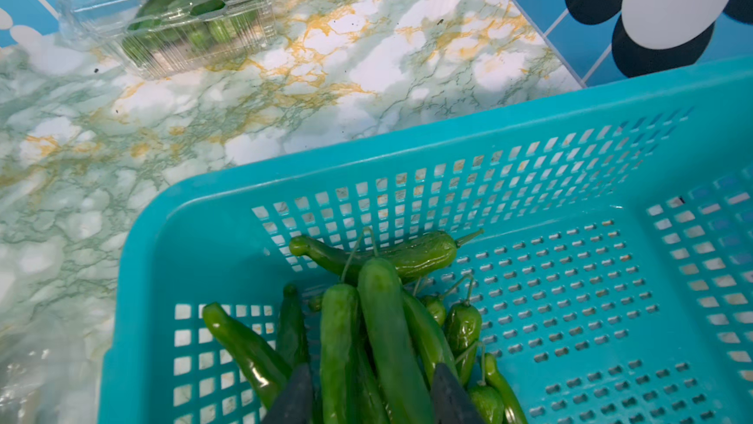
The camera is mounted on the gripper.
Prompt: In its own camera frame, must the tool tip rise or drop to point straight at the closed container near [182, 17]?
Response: Up.

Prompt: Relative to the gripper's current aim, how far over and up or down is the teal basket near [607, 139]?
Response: 13.5 centimetres to the right; 5.0 centimetres up.

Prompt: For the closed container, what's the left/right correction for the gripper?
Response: 16.3 centimetres to the left.

